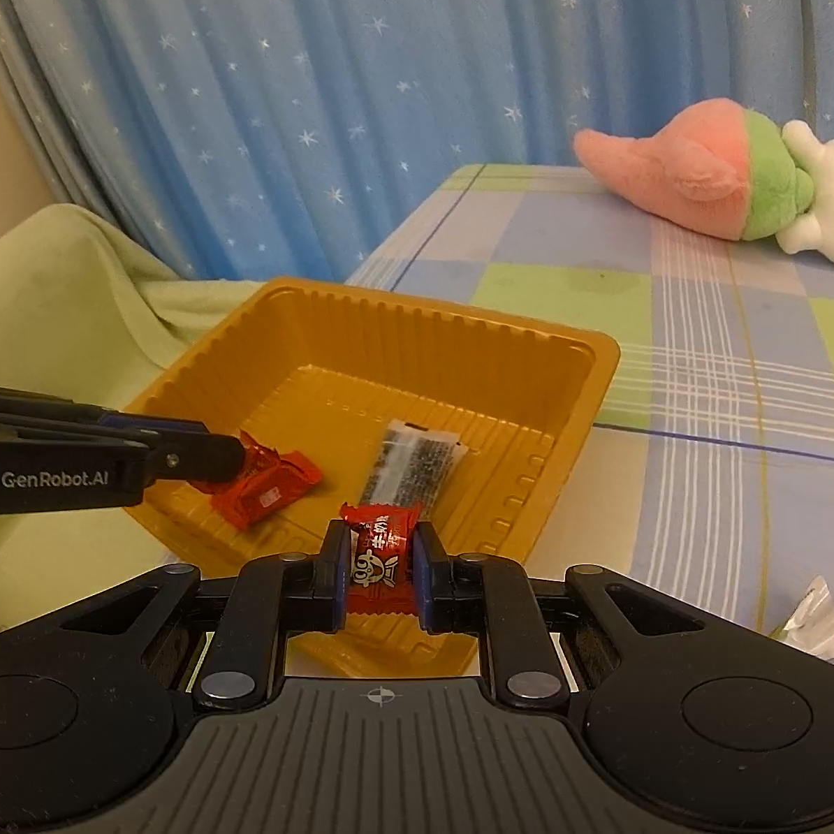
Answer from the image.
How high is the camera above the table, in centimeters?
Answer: The camera is 24.7 cm above the table.
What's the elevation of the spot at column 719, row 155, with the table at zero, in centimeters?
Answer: Measured up from the table, the spot at column 719, row 155 is at 9.7 cm.
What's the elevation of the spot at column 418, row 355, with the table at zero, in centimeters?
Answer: Relative to the table, the height of the spot at column 418, row 355 is 3.1 cm.
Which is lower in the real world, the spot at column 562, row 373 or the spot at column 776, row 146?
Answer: Of the spot at column 562, row 373 and the spot at column 776, row 146, the spot at column 562, row 373 is lower.
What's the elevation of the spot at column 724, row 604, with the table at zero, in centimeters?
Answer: Relative to the table, the height of the spot at column 724, row 604 is 0.0 cm.
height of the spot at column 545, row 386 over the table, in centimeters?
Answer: The spot at column 545, row 386 is 3.2 cm above the table.
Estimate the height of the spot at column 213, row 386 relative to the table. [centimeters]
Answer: The spot at column 213, row 386 is 4.0 cm above the table.
